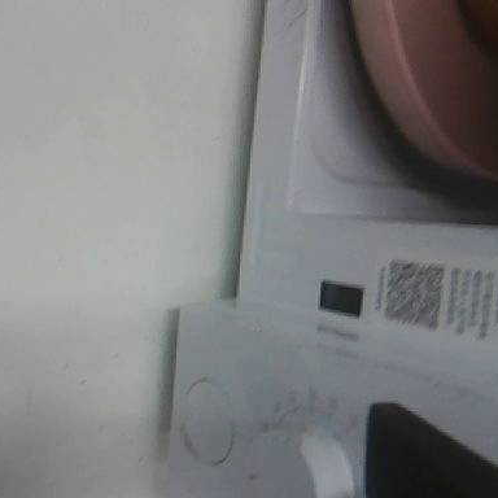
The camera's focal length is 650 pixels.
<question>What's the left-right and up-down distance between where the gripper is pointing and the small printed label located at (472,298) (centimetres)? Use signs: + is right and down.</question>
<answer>[9.0, -0.3]</answer>
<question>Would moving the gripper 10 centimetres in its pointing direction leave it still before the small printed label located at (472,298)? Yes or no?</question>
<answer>no</answer>
